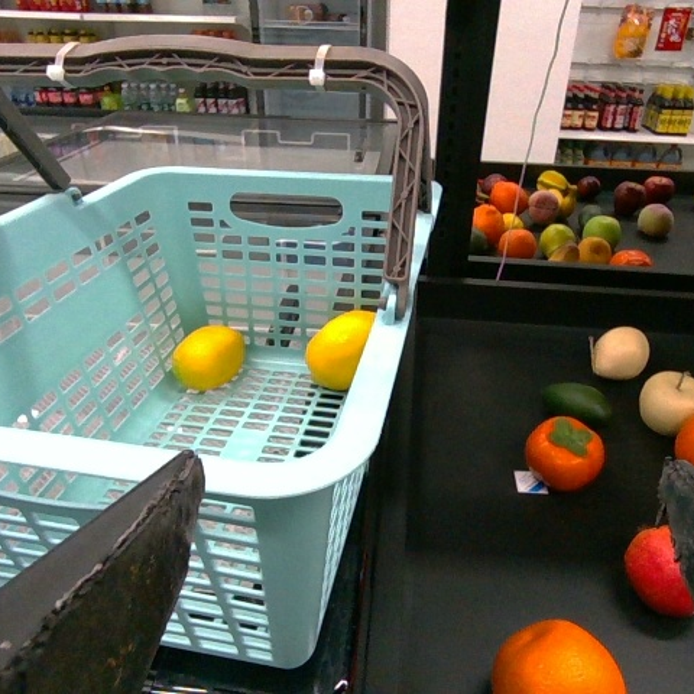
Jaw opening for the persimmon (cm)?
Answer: 8.4 centimeters
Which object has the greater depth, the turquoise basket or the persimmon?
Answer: The persimmon
